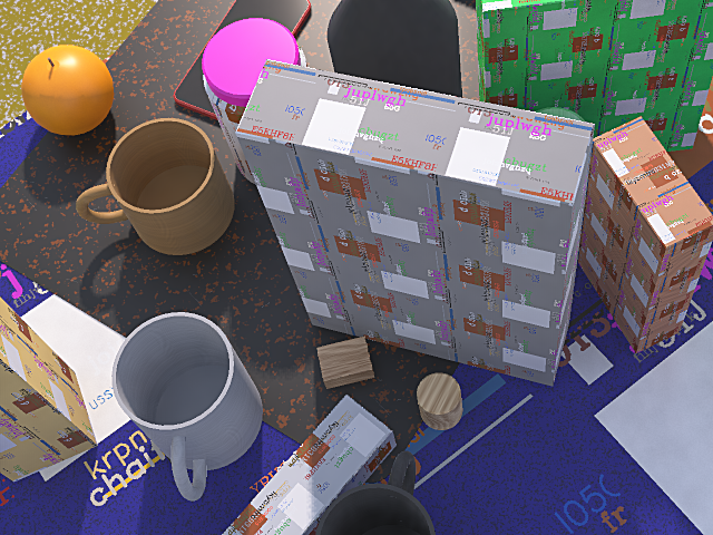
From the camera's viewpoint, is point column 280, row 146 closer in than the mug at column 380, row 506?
yes
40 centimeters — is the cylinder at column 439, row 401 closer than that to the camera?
no
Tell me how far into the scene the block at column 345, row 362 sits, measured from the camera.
around 86.9 centimeters
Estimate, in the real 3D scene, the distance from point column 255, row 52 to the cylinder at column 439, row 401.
around 30.3 centimeters
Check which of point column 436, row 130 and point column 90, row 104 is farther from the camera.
point column 90, row 104
